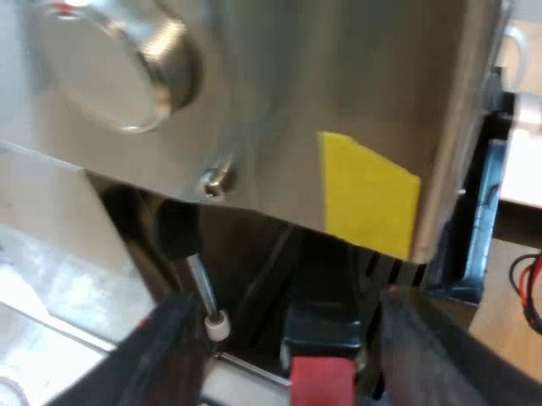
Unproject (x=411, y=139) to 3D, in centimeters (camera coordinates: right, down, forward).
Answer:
(3.1, -1.8, 11.9)

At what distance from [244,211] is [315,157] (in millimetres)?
156

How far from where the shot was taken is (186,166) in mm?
163

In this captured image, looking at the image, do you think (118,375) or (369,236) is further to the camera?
(369,236)

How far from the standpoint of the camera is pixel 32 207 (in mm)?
234

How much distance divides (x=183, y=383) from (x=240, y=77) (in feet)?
0.241

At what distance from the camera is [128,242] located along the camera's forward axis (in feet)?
0.716

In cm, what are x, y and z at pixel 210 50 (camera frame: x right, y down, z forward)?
(-1.7, -4.1, 12.7)

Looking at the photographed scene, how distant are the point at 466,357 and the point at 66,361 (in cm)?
29.1

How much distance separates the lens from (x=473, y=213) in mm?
196

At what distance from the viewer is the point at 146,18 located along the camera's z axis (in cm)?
11.8

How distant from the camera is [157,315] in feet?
0.337

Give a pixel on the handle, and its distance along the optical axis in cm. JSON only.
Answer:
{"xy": [322, 355], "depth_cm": 15.7}

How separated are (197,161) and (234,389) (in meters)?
0.184

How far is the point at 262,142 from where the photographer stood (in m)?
0.142

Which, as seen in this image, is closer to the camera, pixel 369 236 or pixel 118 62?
pixel 118 62

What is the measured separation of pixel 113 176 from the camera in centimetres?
18.4

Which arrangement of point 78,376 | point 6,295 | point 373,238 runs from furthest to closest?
1. point 6,295
2. point 78,376
3. point 373,238
